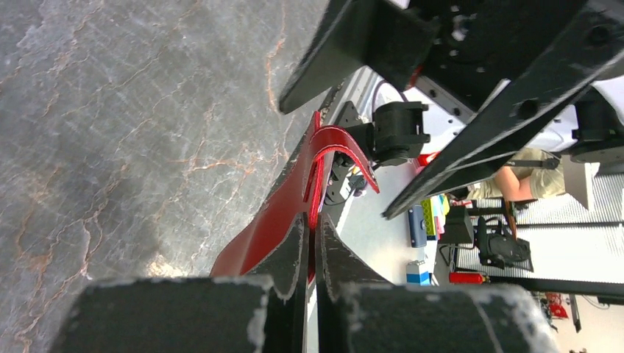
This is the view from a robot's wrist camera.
Which sits closer to the camera, the spot at 11,215 or the spot at 504,262, in this frame?
the spot at 11,215
Of the two, the spot at 497,228 and the spot at 140,261, which is closest to the camera?
the spot at 140,261
Which of the spot at 200,83 and the spot at 380,16 is at the greater distance from the camera?
the spot at 200,83
What distance is the spot at 24,26 from the camera at?
roughly 224 mm
What distance separates the spot at 380,16 from the spot at 11,215?
roughly 273 mm
